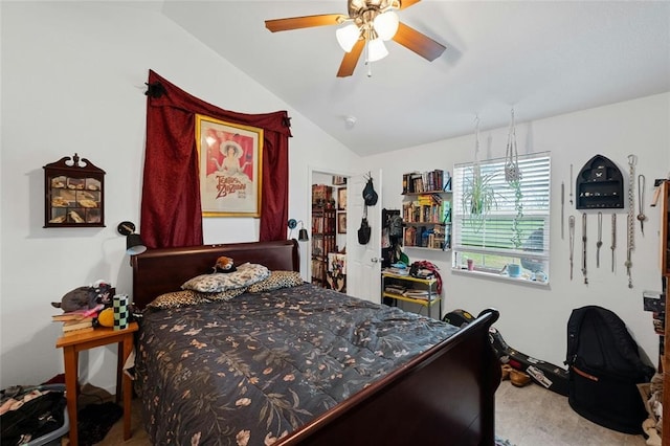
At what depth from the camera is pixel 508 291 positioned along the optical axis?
302cm

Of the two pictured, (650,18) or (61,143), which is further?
(61,143)

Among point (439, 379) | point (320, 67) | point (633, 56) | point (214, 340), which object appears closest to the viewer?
point (439, 379)

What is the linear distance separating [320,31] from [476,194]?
7.38 ft

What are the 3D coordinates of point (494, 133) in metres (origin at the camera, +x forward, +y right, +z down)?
(3.08, 1.71, -0.96)

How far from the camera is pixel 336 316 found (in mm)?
2004

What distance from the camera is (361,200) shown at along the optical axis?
4.02 meters

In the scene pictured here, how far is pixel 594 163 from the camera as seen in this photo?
245 centimetres

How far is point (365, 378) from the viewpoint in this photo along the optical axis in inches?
48.1

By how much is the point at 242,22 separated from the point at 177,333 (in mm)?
2513

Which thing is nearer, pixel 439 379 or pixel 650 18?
pixel 439 379

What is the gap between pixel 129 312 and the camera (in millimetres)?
2025

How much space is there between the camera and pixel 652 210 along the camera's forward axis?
2.24 metres

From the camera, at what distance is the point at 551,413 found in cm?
221

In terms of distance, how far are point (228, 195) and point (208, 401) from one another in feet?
7.42

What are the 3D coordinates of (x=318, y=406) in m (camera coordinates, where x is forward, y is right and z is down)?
(1.03, -0.06, 0.66)

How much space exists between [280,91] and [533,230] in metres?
3.10

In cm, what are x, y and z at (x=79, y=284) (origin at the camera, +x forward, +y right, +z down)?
(227, -202, 48)

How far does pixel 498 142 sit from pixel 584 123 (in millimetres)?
695

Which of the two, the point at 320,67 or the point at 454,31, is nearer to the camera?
the point at 454,31

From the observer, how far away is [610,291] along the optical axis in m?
2.42

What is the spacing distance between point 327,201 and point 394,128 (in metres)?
2.47

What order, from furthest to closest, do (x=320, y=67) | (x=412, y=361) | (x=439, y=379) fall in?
(x=320, y=67)
(x=439, y=379)
(x=412, y=361)
